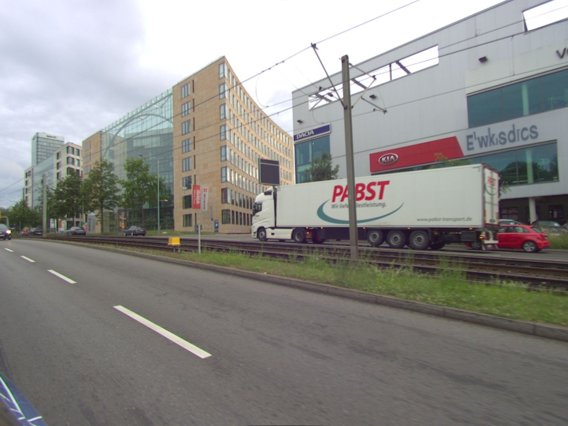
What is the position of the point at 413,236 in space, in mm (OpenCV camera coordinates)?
(6698, 1202, 18331)

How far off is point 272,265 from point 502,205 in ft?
38.6

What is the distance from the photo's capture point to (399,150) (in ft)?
121

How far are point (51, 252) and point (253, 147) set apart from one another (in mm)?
63033

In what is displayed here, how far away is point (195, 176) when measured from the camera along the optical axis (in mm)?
64555

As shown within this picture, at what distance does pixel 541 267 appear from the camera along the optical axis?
10.4 metres

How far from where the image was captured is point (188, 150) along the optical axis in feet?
217

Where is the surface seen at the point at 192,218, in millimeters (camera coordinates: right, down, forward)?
(-15195, 922, 58719)

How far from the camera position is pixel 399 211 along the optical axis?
18.8 m

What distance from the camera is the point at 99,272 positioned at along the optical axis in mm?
9825

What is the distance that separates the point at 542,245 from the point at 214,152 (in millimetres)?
50637

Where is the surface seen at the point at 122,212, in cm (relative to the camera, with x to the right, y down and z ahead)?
(-2808, -14, 6167)

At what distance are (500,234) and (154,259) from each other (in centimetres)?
1471

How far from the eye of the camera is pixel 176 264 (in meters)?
11.0

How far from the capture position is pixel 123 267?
10878 mm

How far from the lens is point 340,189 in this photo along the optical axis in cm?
2154

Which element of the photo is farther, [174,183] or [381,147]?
[174,183]

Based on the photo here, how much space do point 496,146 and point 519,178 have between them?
15246 mm

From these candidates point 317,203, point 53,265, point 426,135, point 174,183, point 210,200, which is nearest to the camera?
point 53,265

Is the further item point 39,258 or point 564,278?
point 39,258

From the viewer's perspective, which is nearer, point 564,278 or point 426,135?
point 564,278

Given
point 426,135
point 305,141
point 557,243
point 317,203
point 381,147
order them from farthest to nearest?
1. point 305,141
2. point 381,147
3. point 426,135
4. point 317,203
5. point 557,243

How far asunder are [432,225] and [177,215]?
58.0 meters
